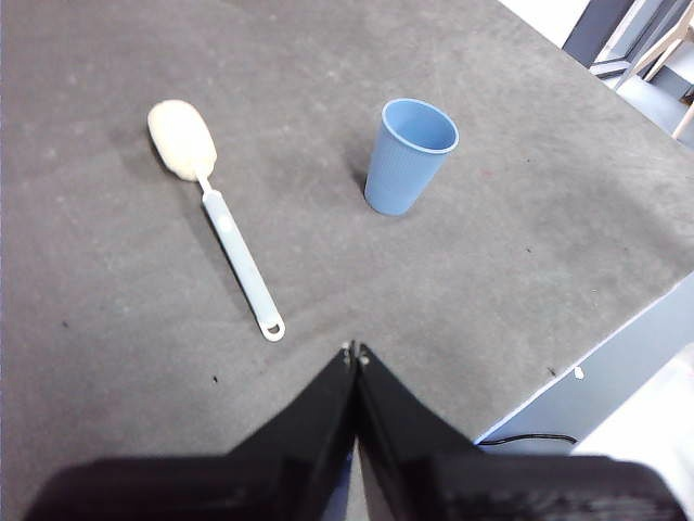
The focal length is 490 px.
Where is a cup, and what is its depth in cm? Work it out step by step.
Pixel: (406, 147)
Edges: (398, 214), (425, 102)
Size in the image = sqrt((425 - 398)^2 + (214 - 102)^2) = 115 px
Physical size: about 12.2 cm
Depth = focal length * physical size / size in the image = 490 * 12.2 / 115 = 52.0 cm
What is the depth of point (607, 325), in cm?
54.6
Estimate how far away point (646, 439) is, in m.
0.468
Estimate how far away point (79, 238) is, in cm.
43.5
